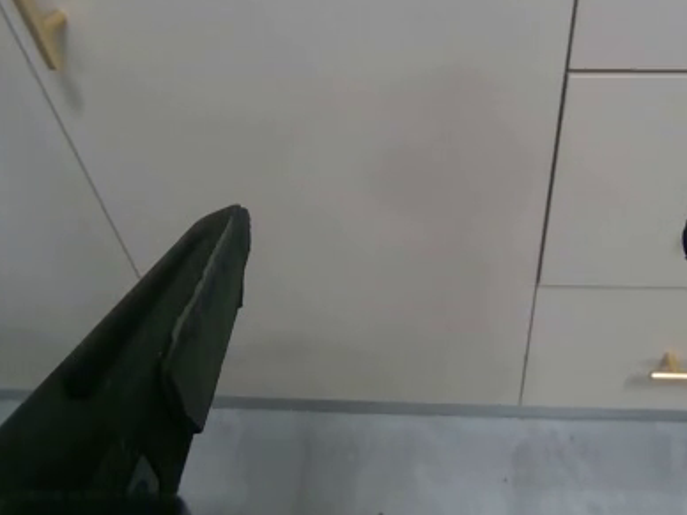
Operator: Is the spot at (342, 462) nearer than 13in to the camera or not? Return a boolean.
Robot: False
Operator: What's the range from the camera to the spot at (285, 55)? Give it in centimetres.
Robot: Roughly 38.9cm.
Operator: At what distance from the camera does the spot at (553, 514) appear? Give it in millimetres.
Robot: About 645mm from the camera.
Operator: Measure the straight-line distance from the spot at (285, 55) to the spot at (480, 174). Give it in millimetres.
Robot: About 163mm, straight-line.
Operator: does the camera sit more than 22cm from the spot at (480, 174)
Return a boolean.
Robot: True
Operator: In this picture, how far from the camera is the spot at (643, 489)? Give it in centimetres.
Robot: Around 64.1cm.
